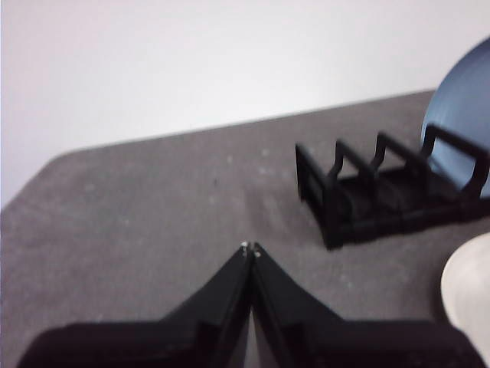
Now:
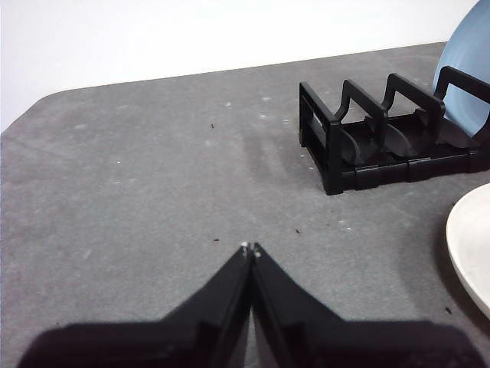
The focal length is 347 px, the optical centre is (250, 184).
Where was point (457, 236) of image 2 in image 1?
[452, 291]
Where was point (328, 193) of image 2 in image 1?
[328, 248]
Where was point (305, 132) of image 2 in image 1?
[303, 187]
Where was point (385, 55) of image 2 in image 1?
[376, 106]
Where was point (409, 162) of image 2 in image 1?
[403, 215]
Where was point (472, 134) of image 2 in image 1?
[461, 187]
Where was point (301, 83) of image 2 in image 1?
[296, 144]
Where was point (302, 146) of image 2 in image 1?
[302, 200]
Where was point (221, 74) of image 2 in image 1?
[222, 130]
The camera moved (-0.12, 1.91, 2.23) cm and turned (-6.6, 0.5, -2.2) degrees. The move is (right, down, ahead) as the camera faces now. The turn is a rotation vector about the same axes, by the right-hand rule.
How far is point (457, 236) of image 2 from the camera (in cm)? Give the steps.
Same point in image 1: (452, 291)
Lens distortion: small
Without the rotation = (452, 291) rotated by (6.6, -0.5, 2.2) degrees = (439, 255)
Parallax in y = 255 - 236 = 19 px
Pixels from centre = 255 - 184 = 71 px
Depth = (focal length × move down - pixels from centre × move ahead) / parallax = (347 × 1.91 - 71 × 2.23) / 19 = (662.77 - 158.33) / 19 = 504.44 / 19 = 26.5 cm
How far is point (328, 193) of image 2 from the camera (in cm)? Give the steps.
Same point in image 1: (328, 248)
Lens distortion: small
Without the rotation = (328, 248) rotated by (6.6, -0.5, 2.2) degrees = (322, 210)
Parallax in y = 210 - 193 = 17 px
Pixels from centre = 210 - 184 = 26 px
Depth = (focal length × move down - pixels from centre × move ahead) / parallax = (347 × 1.91 - 26 × 2.23) / 17 = (662.77 - 57.98) / 17 = 604.79 / 17 = 35.6 cm
